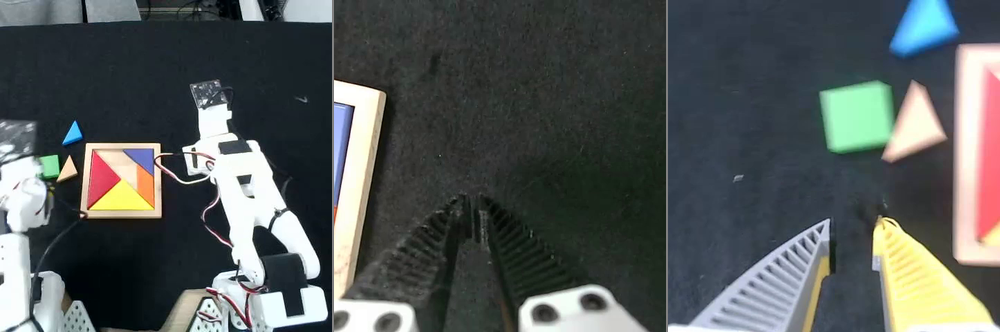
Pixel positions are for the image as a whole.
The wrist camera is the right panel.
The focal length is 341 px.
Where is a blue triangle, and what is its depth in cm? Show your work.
Location: (923, 29)
Edges: (895, 33), (951, 13)
Apparent size = √((951 − 895)² + (33 − 13)²) = 59 px
Physical size ≈ 3.4 cm
Depth = focal length × physical size ÷ apparent size = 341 × 3.4 ÷ 59 = 19.7 cm
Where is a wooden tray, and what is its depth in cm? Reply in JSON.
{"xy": [965, 149], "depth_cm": 18.4}
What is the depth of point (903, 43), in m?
0.196
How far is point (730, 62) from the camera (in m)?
0.209
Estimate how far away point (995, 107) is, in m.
0.186
